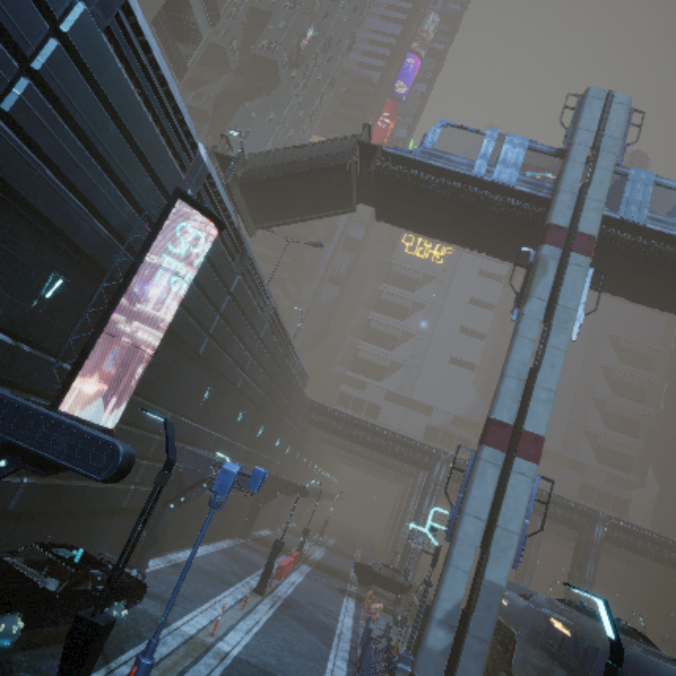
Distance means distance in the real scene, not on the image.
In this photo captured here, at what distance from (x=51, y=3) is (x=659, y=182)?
25.0m

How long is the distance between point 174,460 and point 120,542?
12.9 m

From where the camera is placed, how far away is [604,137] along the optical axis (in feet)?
74.6

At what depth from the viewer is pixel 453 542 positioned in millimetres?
18111

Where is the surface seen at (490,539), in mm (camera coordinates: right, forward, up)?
(5371, 17866, -7038)

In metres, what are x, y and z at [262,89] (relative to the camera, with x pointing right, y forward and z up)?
(-8.13, 53.53, 26.91)

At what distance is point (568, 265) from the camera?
20924 mm

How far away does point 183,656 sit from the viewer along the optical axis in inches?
566

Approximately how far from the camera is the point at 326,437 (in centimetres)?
6056

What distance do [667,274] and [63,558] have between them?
2586 centimetres

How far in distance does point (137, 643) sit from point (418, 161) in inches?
849

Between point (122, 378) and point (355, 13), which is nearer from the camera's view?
point (122, 378)

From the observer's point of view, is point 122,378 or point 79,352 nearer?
point 79,352

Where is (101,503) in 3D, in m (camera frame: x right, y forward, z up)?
(-7.56, 16.46, -5.27)

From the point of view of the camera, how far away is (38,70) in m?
8.83

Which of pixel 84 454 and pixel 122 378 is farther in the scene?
pixel 122 378

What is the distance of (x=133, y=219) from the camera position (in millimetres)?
12816

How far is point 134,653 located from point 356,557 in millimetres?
45824

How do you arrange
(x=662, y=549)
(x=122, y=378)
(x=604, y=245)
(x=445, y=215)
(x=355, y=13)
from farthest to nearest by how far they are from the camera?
1. (x=355, y=13)
2. (x=662, y=549)
3. (x=445, y=215)
4. (x=604, y=245)
5. (x=122, y=378)

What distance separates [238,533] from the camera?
37.9 meters

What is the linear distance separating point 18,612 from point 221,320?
1201cm

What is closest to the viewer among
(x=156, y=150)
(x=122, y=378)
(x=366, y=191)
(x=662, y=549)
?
(x=156, y=150)

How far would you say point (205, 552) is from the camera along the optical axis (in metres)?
28.2
